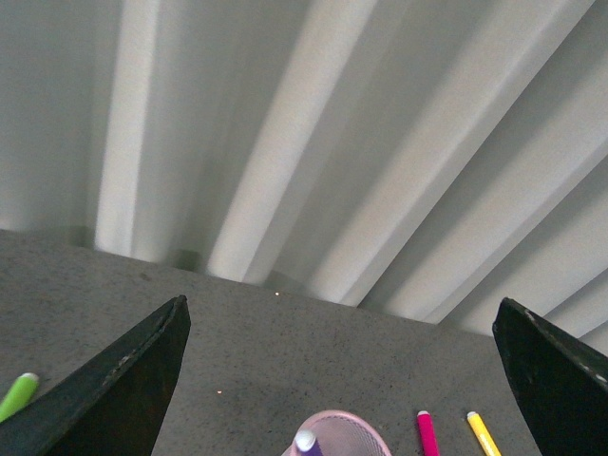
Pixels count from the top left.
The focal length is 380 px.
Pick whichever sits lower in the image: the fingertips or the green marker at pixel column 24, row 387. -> The green marker at pixel column 24, row 387 is lower in the image.
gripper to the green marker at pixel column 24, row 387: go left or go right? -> Should be left.
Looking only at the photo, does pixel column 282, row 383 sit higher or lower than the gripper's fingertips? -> In the photo, pixel column 282, row 383 appears lower than the gripper's fingertips.
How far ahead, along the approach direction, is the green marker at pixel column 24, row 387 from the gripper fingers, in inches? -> 5.1 in more.
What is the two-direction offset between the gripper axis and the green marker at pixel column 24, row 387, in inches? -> It's 9.5 in left and 7.7 in down in the gripper's frame.
